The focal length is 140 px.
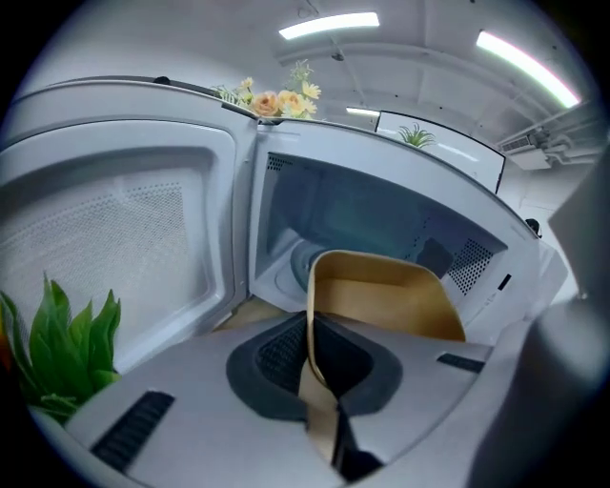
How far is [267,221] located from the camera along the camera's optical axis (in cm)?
17.9

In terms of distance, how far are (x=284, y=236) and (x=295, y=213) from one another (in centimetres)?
6.7

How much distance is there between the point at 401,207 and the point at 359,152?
287mm

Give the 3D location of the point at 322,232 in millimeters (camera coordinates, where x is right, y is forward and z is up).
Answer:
(45, 409, 33)

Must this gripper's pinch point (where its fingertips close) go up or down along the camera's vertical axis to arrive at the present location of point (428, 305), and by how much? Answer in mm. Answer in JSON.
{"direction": "down", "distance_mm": 25}

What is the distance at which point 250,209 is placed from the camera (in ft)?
0.50

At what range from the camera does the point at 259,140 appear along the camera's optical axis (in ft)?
0.40

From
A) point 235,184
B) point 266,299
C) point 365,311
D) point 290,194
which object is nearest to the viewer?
point 235,184

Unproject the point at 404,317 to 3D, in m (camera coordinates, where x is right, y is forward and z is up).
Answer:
(0.116, 0.141, -0.089)

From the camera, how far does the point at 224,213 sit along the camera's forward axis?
0.12 meters

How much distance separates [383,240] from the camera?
0.36m

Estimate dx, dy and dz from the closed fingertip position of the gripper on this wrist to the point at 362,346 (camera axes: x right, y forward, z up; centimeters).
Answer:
(2.0, -5.0, 0.2)

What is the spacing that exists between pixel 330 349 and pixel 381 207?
13.66 inches

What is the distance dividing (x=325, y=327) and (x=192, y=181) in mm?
141

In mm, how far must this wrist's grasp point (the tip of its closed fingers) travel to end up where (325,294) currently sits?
33

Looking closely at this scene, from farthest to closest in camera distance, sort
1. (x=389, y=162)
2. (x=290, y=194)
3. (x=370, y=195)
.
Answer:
(x=370, y=195) > (x=290, y=194) > (x=389, y=162)

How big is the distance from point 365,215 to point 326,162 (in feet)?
0.91

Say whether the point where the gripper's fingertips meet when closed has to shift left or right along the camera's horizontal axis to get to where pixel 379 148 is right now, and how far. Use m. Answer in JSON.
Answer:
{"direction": "right", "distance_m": 0.050}

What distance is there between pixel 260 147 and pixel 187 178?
7.7cm

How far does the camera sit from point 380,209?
336 millimetres

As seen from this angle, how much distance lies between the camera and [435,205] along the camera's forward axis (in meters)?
0.10

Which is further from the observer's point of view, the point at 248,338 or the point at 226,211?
the point at 226,211

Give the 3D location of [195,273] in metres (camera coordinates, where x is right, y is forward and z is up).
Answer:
(-0.113, 0.123, -0.030)

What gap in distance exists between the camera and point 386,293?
0.15 metres

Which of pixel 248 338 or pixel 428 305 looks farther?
pixel 428 305

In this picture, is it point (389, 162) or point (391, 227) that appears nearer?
point (389, 162)

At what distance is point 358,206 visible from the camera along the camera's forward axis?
1.157ft
